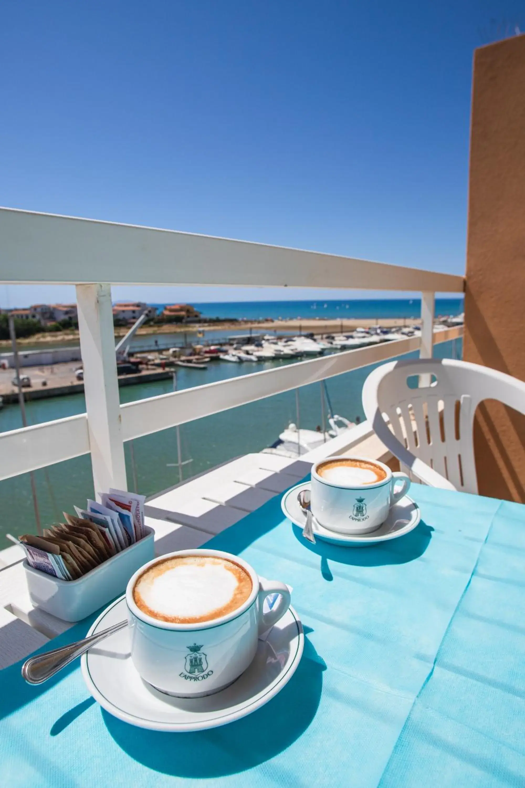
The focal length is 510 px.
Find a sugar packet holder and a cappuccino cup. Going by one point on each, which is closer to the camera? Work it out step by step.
Sugar packet holder: pixel (89, 583), depth ≈ 43.2 cm
Cappuccino cup: pixel (198, 620), depth ≈ 31.5 cm
Depths: 31.5 < 43.2
Closer: cappuccino cup
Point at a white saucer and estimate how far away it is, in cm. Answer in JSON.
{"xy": [187, 711], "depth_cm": 31.2}
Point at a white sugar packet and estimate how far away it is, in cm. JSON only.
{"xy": [46, 562], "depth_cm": 44.3}
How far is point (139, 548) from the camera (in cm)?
47.9
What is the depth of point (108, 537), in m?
0.469
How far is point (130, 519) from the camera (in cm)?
48.2
